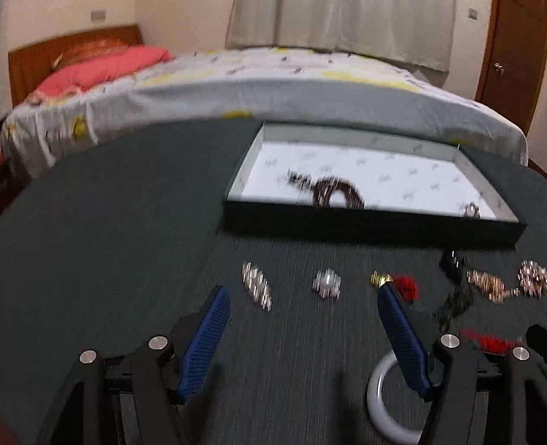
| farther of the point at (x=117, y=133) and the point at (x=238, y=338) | The point at (x=117, y=133). |
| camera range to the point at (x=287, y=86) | 21.8 in. |
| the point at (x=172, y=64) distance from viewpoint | 44.9 in. |
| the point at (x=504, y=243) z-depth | 8.2 in. |
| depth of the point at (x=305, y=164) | 13.4 in. |
